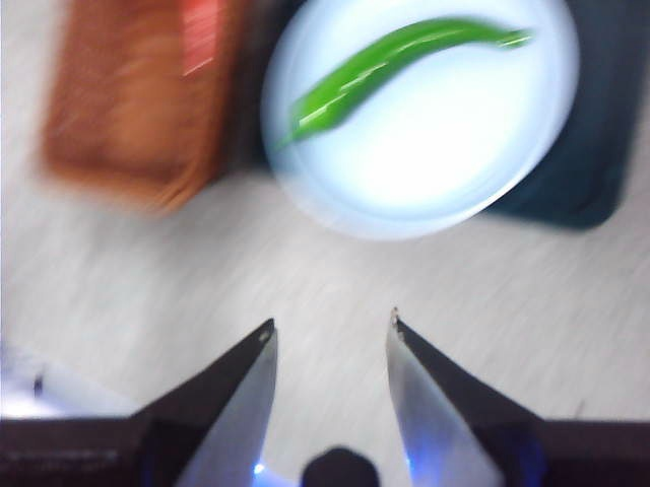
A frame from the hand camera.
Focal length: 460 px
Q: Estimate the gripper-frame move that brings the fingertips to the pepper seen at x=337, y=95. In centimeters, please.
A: Right: 0.3 centimeters, up: 5.2 centimeters, forward: 22.9 centimeters.
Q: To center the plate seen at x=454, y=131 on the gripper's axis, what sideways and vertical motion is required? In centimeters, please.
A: Right: 8.1 centimeters, up: 3.0 centimeters.
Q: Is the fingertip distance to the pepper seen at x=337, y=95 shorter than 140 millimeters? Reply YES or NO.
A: NO.
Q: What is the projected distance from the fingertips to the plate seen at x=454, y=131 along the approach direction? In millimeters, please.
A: 209 millimeters.
